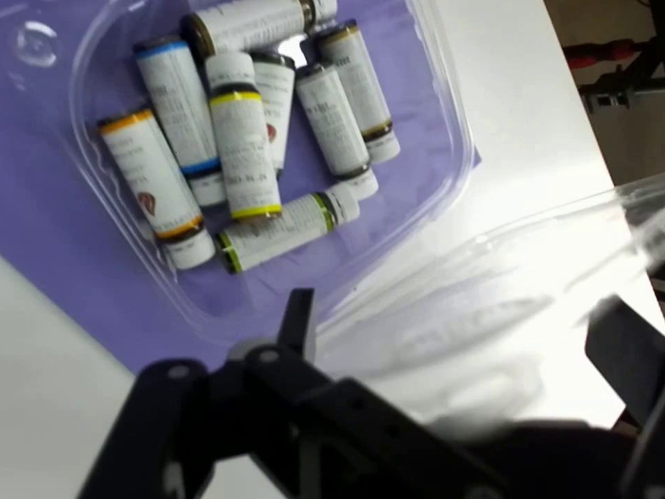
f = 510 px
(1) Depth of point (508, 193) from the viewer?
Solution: In this image, the depth of point (508, 193) is roughly 15.2 in.
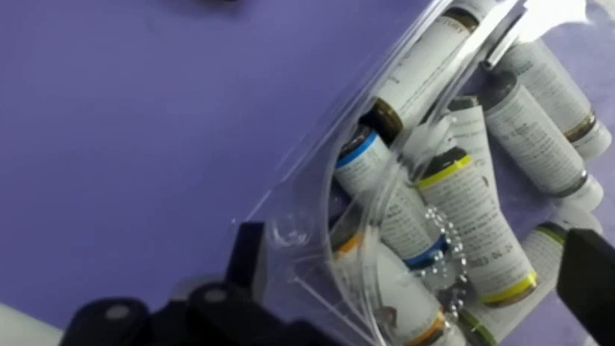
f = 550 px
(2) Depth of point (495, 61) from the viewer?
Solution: In this image, the depth of point (495, 61) is roughly 9.7 in.
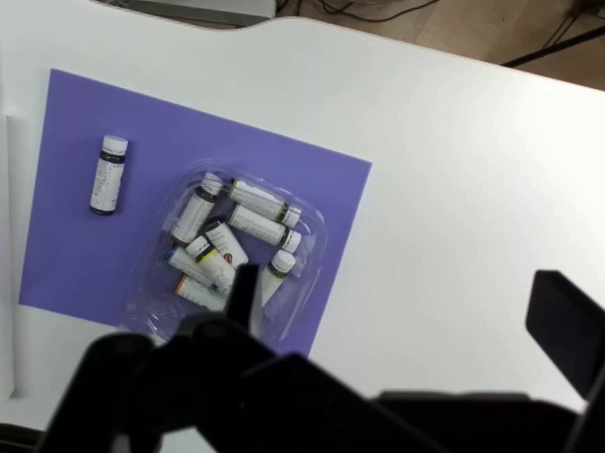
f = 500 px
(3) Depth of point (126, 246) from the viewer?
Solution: In this image, the depth of point (126, 246) is roughly 21.1 in.
